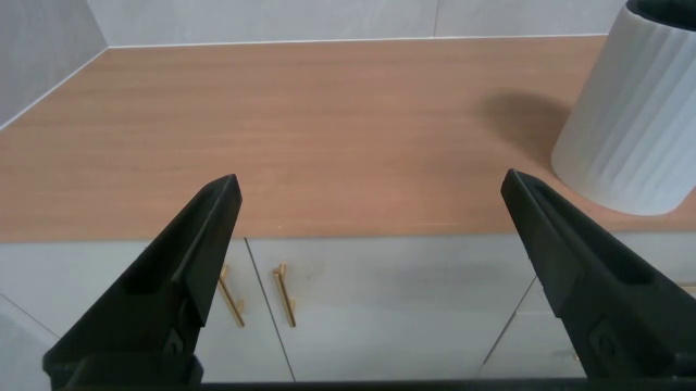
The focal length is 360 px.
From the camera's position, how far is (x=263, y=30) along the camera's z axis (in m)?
0.830

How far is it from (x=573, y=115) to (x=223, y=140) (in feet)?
1.565

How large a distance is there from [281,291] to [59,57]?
0.683 metres

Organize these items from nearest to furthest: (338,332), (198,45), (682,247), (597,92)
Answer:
(597,92) → (682,247) → (338,332) → (198,45)

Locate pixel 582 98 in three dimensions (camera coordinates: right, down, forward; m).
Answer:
(0.277, -0.120, 0.404)

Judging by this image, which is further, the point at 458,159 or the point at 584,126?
the point at 458,159

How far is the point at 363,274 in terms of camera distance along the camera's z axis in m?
0.480

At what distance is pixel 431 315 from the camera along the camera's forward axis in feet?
1.922

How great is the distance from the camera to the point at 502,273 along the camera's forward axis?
489 millimetres

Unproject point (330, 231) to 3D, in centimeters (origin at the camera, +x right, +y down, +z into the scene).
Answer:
(-1.7, 3.5, 40.4)

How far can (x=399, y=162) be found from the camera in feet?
1.620

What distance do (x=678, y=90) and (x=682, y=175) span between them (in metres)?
0.104

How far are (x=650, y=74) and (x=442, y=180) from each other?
23.1cm

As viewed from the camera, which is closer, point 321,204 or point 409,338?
point 321,204

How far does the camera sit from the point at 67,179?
18.93 inches

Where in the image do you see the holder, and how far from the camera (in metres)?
[637, 120], 0.348 metres

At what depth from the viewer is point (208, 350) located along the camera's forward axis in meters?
0.687

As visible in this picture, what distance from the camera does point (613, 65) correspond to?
0.353 meters
